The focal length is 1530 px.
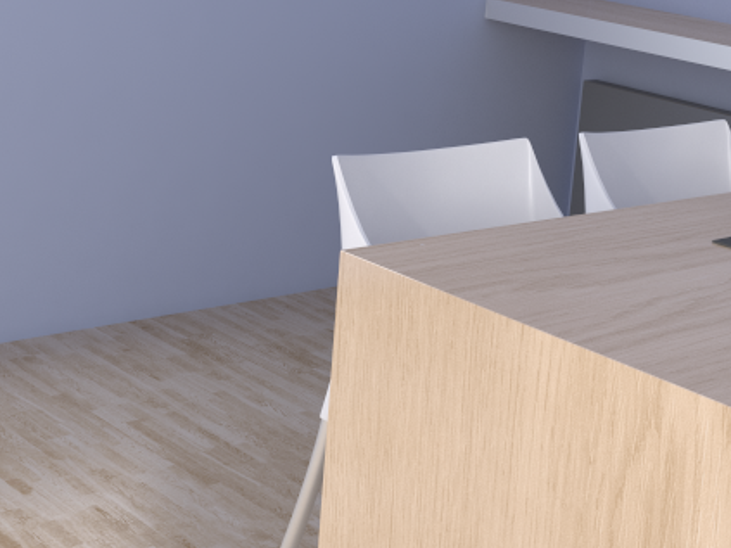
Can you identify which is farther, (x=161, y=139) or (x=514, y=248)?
(x=161, y=139)

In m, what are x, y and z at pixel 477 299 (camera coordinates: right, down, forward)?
(0.15, 0.03, 2.00)

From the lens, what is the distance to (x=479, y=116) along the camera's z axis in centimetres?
468

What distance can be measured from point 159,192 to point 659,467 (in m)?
2.46

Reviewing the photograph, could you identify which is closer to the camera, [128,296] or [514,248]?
[514,248]

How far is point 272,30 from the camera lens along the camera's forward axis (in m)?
4.11

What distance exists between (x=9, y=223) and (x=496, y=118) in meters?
1.61

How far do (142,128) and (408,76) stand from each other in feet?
2.89

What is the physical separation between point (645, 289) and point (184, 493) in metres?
1.31

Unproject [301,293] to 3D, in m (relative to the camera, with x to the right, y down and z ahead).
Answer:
(-0.18, 0.05, 4.41)

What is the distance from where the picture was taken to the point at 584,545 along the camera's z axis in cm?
188

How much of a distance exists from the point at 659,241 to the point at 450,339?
0.50 m

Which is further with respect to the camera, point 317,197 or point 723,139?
point 317,197

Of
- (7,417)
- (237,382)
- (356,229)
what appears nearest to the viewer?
(356,229)

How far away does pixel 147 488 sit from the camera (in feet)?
10.2

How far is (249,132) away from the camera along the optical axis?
13.6 ft

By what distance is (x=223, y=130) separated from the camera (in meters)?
4.10

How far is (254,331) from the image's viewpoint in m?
4.07

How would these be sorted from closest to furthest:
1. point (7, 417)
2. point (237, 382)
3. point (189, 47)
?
point (7, 417) < point (237, 382) < point (189, 47)

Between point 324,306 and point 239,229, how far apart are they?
0.32 metres

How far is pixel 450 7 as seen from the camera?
4484 mm

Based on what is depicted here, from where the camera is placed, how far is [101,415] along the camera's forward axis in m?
3.46

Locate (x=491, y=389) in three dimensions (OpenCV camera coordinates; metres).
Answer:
(0.16, 0.15, 1.98)
